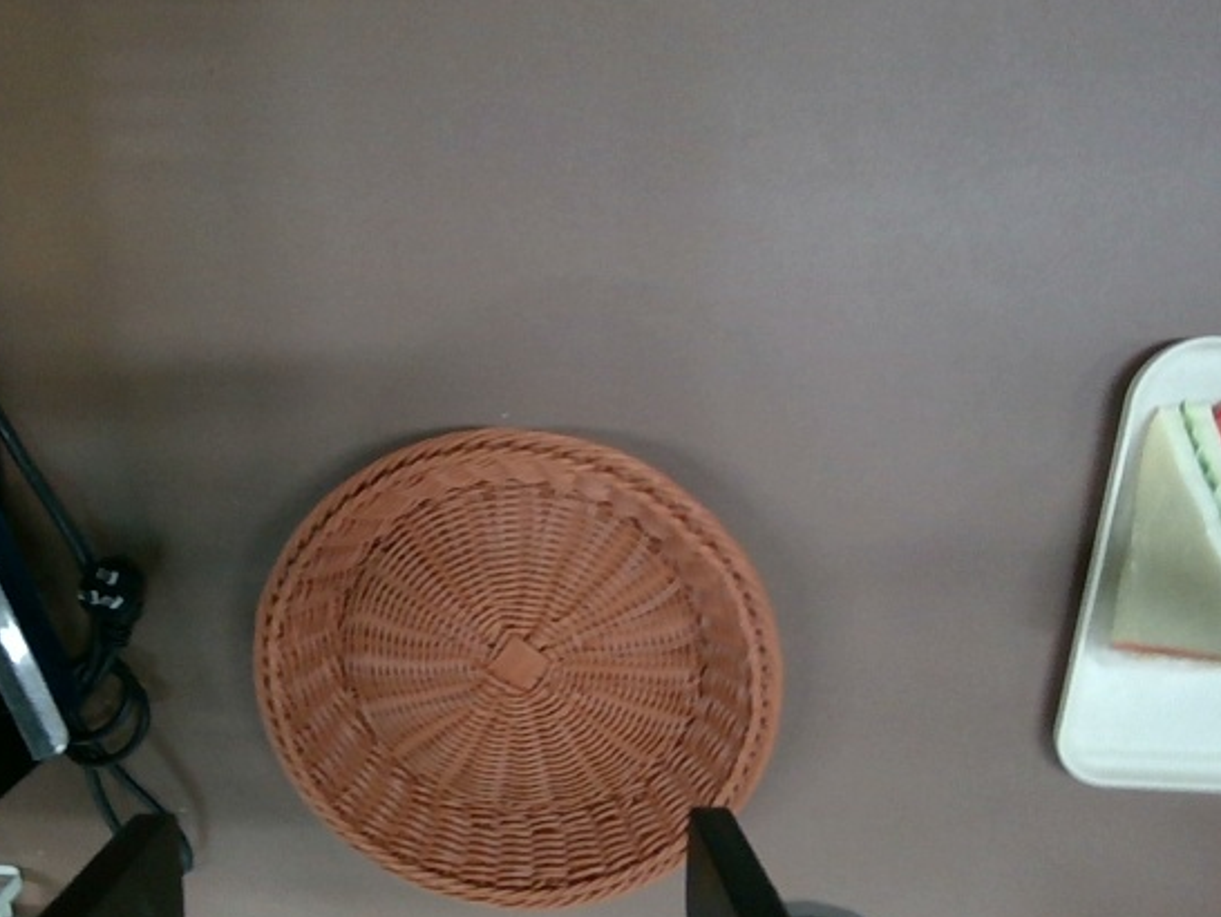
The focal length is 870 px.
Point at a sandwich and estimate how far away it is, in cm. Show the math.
Position in the image: (1184, 602)
Endpoints: (1184, 403), (1184, 656)
Apparent span = 656 - 403 = 253 px
True span ≈ 14.0 cm
Depth = focal length × true span / apparent span = 870 × 14.0 / 253 = 48.1 cm
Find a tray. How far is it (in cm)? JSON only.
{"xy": [1146, 721], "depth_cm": 51.8}
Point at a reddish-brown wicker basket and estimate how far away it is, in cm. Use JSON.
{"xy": [519, 643], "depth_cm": 51.6}
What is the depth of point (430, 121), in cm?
45.0
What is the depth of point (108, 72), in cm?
45.4
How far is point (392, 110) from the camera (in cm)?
44.9
